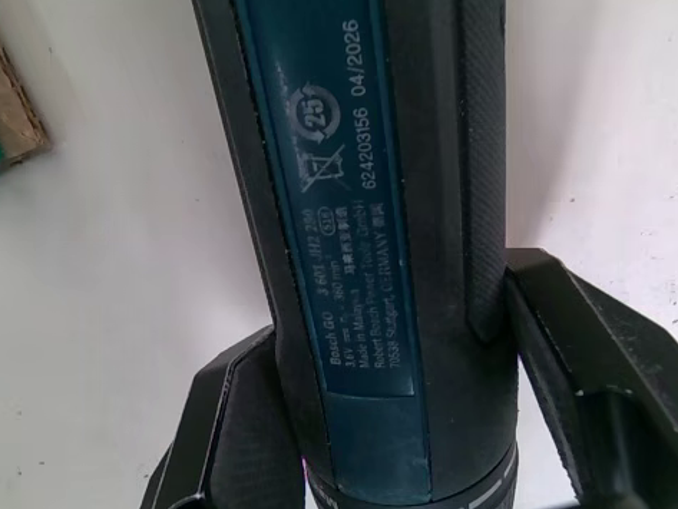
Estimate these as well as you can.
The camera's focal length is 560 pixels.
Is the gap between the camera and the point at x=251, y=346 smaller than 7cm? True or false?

False

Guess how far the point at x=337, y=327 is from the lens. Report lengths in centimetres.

7.5cm

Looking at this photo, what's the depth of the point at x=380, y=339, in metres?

0.075m

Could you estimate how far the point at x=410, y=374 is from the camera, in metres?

0.077m

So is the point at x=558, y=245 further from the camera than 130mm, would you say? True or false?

False

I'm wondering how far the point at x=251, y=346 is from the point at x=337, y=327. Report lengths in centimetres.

2.3cm

